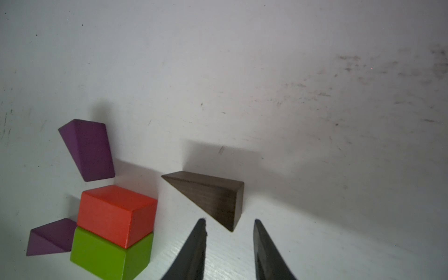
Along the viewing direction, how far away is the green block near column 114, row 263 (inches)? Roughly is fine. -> 5 in
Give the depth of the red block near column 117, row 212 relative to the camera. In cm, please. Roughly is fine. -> 13 cm
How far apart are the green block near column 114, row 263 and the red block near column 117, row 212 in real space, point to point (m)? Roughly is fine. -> 0.04 m
